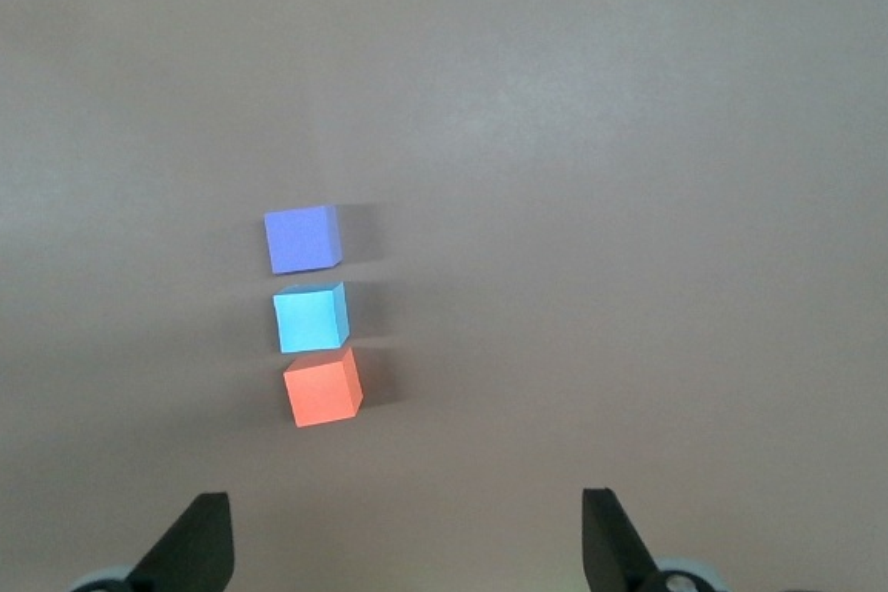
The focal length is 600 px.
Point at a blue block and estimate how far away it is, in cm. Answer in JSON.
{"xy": [313, 317], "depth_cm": 59.4}
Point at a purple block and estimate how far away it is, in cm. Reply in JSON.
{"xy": [302, 239], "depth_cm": 58.5}
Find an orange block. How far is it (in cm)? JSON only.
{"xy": [322, 388], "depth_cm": 60.6}
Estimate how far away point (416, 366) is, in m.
0.667
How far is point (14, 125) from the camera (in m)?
0.625
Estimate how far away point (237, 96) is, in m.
0.619
